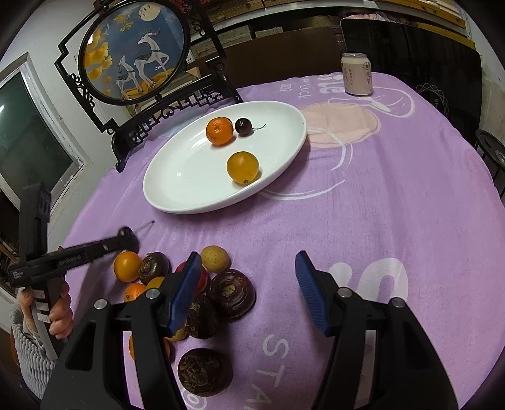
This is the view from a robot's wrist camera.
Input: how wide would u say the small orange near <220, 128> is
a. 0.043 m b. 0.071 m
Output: a
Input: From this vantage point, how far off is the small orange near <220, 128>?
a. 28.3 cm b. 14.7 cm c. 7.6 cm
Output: a
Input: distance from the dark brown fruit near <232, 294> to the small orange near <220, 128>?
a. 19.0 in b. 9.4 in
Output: b
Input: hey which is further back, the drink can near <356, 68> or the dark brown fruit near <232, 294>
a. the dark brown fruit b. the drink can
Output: b
